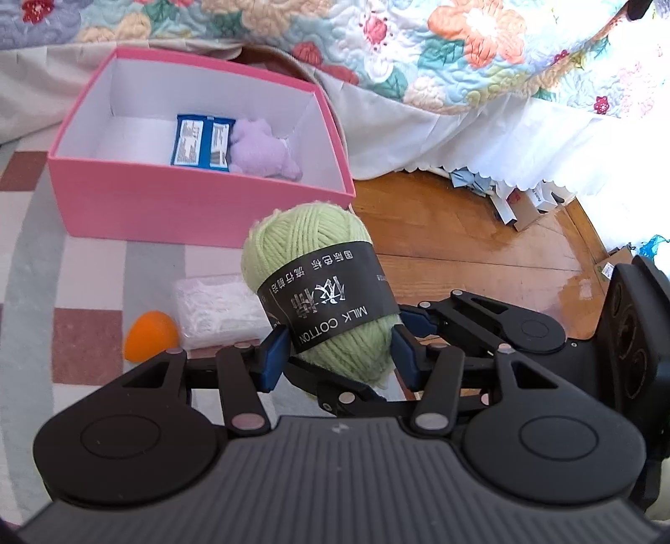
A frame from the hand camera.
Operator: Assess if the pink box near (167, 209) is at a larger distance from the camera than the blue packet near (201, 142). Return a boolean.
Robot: False
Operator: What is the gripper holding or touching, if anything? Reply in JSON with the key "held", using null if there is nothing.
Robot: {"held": "ball of light green yarn"}
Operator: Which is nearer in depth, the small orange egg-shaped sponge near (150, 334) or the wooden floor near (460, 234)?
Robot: The small orange egg-shaped sponge.
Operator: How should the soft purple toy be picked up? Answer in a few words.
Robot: Gently, around its body
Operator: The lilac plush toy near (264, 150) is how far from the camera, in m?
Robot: Approximately 0.365 meters.
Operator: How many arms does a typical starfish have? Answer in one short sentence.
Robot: A typical starfish has five arms.
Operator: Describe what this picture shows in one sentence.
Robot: A black gripper holds a ball of light green yarn near a pink box with a blue packet and a purple plush toy inside, beside a bed with a floral quilt.
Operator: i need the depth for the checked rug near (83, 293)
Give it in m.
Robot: Approximately 0.211 meters.
